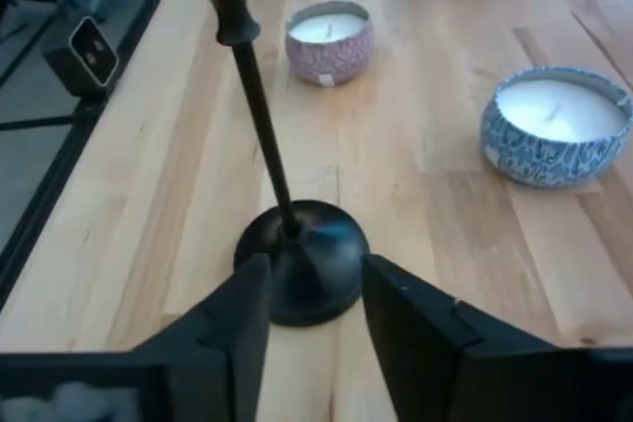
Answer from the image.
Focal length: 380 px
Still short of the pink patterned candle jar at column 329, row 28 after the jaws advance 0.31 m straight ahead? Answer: no
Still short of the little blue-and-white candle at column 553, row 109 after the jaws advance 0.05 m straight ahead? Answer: yes
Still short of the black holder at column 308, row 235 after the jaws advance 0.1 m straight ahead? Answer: no
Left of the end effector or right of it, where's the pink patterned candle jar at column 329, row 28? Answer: right
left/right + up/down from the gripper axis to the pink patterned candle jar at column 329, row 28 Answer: right by 19 mm, up by 80 mm
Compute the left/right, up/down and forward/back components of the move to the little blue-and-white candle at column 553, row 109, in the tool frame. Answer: right by 122 mm, up by 36 mm, forward by 99 mm
